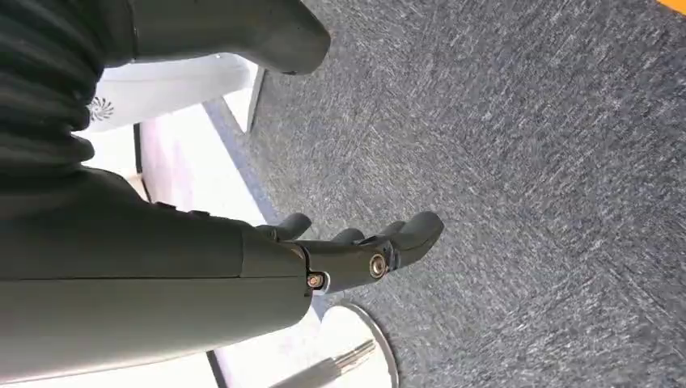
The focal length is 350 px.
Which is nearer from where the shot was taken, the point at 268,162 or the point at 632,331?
the point at 632,331

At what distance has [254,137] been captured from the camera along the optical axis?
1465 millimetres

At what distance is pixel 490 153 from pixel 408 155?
0.672ft

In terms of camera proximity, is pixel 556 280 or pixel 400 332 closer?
pixel 556 280

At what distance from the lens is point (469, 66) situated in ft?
2.14

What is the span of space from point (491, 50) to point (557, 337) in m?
0.52

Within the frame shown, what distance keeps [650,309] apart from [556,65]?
0.39m

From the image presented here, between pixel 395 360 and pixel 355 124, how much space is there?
67.0cm

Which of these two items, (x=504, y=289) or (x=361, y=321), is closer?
(x=504, y=289)

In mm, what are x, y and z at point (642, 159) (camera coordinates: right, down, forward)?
(410, -51, 475)

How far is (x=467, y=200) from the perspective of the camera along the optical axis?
70.7 cm

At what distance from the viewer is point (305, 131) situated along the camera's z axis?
1145 mm

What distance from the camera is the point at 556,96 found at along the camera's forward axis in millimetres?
544

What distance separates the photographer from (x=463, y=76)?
2.185 feet

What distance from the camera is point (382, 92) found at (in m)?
0.84

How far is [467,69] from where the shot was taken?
656 mm

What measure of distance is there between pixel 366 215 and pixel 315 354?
750mm

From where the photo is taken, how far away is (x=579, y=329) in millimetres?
580

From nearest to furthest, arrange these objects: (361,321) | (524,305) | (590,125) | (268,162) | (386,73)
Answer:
(590,125) < (524,305) < (386,73) < (361,321) < (268,162)

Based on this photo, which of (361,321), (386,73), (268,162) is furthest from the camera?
(268,162)

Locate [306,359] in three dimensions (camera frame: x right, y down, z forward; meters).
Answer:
(-0.160, 0.697, 1.490)

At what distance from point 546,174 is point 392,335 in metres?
0.61

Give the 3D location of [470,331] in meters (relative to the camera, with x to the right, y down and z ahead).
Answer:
(0.276, 0.295, 0.759)
